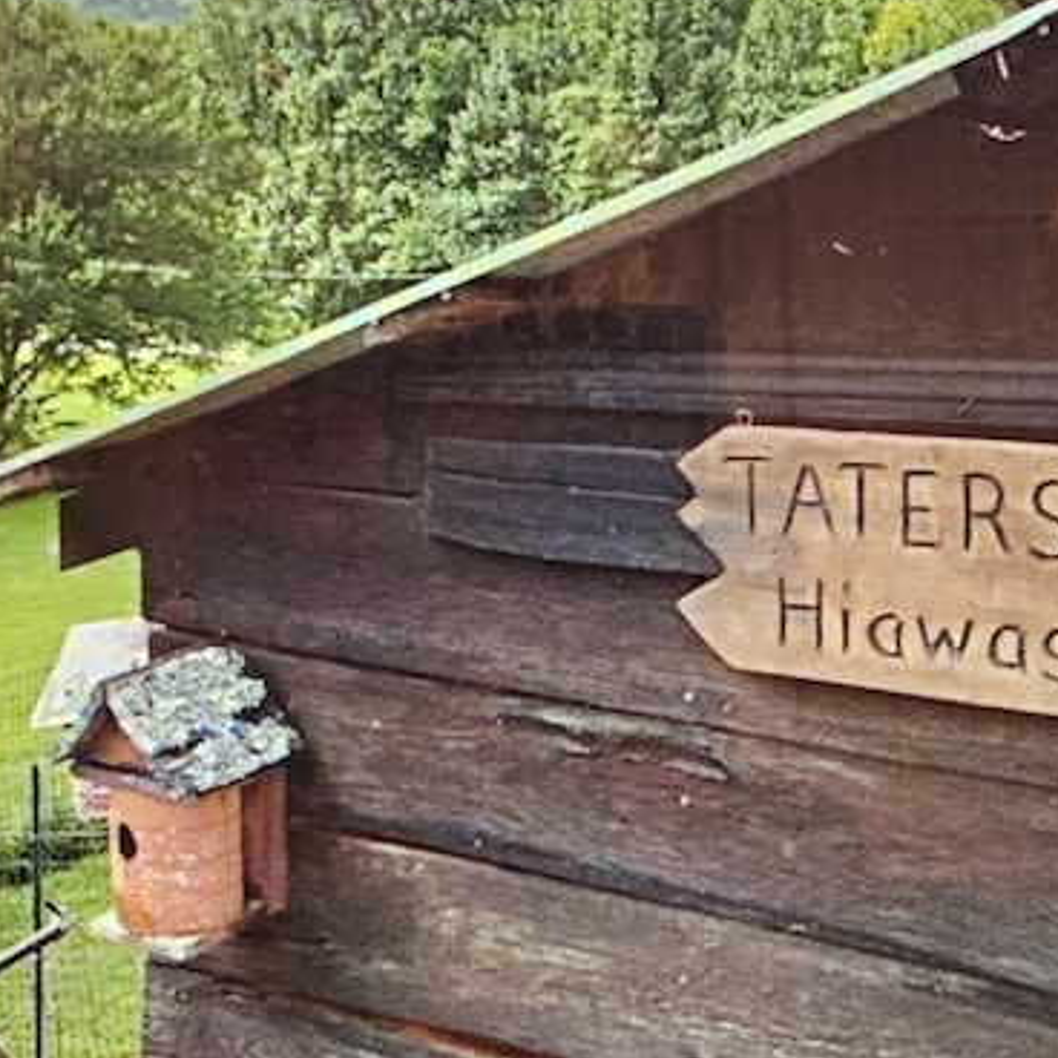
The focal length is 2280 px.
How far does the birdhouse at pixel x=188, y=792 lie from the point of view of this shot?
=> 222.7 cm
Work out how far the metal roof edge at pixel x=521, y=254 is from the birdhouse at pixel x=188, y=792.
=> 63.6 cm
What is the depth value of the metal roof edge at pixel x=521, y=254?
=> 206.9 cm
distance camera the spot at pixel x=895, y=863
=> 209.8 cm
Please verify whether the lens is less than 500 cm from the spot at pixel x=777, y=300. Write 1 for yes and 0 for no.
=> 1
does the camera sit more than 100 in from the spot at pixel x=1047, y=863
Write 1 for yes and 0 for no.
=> 0
